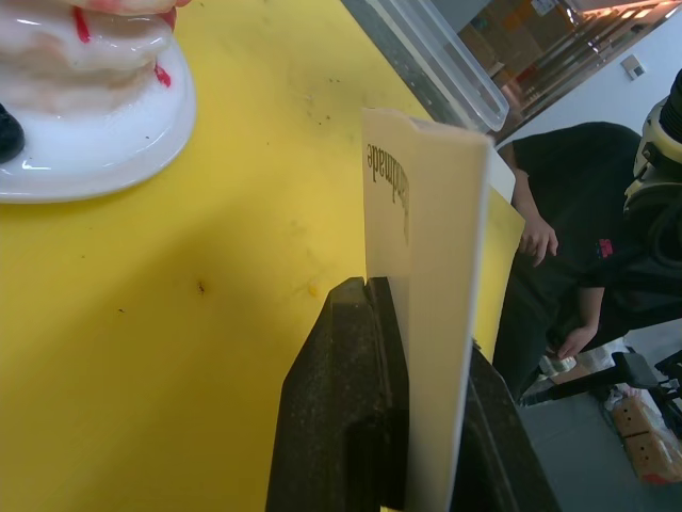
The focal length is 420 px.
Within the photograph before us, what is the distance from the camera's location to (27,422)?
0.08 metres

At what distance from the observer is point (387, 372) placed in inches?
2.45

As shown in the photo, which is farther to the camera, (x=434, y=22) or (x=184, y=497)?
(x=434, y=22)

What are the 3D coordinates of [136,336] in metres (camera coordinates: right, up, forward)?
(-0.050, -0.019, 0.101)

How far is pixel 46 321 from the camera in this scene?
0.09 m

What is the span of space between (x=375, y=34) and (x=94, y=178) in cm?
34.0

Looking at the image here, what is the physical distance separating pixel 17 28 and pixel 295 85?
0.15 metres

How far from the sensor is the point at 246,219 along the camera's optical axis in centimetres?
14.6

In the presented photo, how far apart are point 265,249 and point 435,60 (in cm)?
31.5

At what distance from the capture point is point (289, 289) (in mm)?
144

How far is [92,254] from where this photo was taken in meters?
0.10

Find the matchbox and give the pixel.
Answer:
(427, 278)

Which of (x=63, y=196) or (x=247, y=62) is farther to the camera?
(x=247, y=62)

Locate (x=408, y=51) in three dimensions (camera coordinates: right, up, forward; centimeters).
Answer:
(6.2, 19.1, 39.0)

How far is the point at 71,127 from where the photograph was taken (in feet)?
0.35

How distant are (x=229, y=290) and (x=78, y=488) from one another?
0.06 metres

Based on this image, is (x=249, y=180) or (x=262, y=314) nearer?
(x=262, y=314)

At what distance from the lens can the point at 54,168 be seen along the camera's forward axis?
0.10 metres
